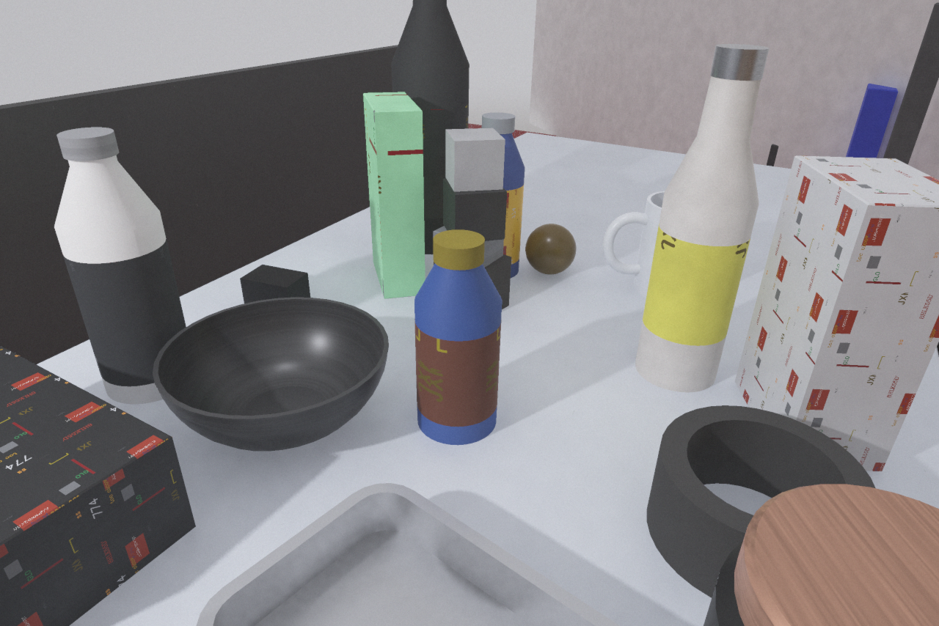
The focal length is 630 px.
**Question:** Give me the depth of the box located at (x=847, y=302). Tell me briefly.
**Answer:** Estimated at 33.8 centimetres.

**Question:** In this image, which is closer: point (x=772, y=602) or the bowl located at (x=273, y=372)? Tell me briefly.
**Answer:** Point (x=772, y=602) is closest.

**Question:** Which is nearer to us in this shot, point (x=260, y=182) or the ball located at (x=550, y=248)? Tell me briefly.
**Answer:** The ball located at (x=550, y=248) is in front.

**Question:** How far off is point (x=671, y=452) from whoever took this picture? Tell me briefly.
**Answer:** 33.3 centimetres.

**Question:** At what distance from the camera does point (x=802, y=124) appear? Tell me briefly.
**Answer:** It's about 275.4 centimetres away.

**Question:** Need the farther of point (x=678, y=187) and point (x=74, y=616) from the camera. Tell me briefly.
**Answer:** My answer is point (x=678, y=187).

